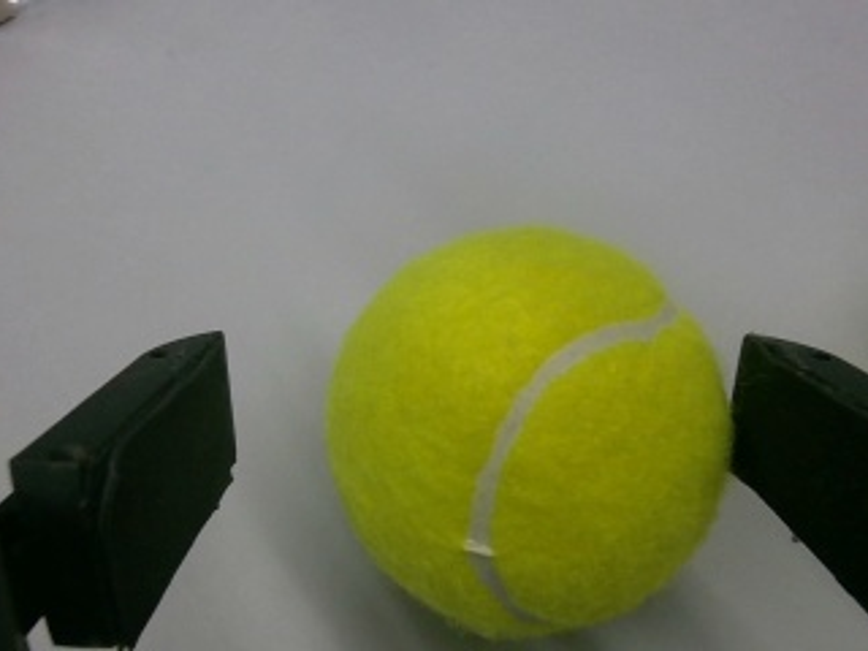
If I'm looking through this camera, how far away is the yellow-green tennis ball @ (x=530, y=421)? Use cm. Around 7.3 centimetres
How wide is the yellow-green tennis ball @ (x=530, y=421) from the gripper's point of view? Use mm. Around 58 millimetres
